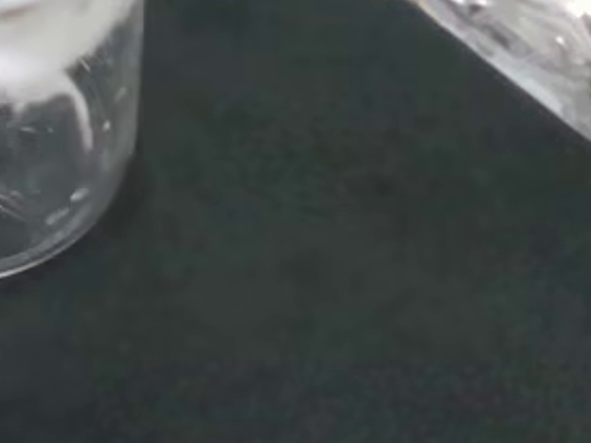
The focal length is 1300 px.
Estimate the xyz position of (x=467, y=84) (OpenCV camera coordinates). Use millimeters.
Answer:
(34, -27, 262)

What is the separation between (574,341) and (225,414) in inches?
2.57

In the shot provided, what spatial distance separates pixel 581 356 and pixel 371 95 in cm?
6.4

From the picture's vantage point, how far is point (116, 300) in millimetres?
230

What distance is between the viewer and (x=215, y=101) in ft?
0.824

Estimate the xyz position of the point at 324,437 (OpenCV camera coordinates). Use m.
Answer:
(0.005, 0.037, 0.225)

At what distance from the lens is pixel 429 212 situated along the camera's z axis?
247 millimetres

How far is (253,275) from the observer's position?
236 mm

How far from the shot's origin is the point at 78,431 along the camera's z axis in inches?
8.58

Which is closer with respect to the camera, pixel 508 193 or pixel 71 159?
pixel 71 159

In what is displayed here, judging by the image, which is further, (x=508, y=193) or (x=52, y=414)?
(x=508, y=193)

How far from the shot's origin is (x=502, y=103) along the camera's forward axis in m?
0.261

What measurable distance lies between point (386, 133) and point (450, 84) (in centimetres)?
1.8

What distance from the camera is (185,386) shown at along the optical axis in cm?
22.5

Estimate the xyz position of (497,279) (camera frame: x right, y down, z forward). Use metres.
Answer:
(0.037, 0.011, 0.243)

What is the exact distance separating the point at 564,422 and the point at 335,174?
6.1 cm

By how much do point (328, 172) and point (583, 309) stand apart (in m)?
0.053

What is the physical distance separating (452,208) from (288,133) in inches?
1.35

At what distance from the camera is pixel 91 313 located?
228 mm

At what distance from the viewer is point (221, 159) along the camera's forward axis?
0.806 feet

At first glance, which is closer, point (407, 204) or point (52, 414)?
point (52, 414)
